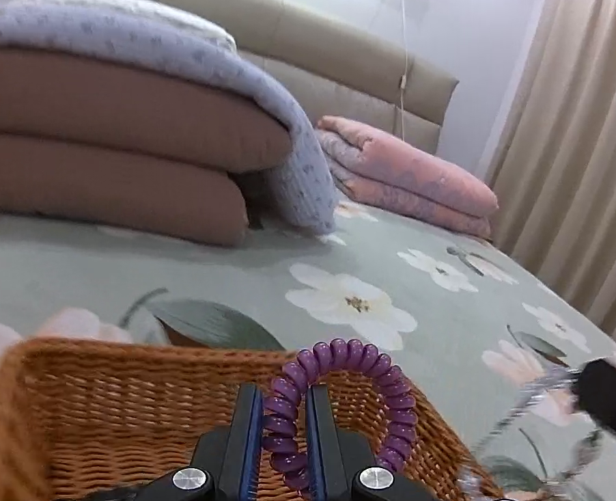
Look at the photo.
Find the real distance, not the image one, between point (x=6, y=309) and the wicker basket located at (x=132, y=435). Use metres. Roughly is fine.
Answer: 0.18
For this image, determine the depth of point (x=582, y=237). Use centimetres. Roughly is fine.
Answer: 162
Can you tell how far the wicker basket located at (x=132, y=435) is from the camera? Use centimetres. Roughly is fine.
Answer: 23
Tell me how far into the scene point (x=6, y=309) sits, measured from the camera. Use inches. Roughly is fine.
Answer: 12
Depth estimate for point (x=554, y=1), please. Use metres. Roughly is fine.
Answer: 1.81
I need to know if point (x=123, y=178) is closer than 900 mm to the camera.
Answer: yes
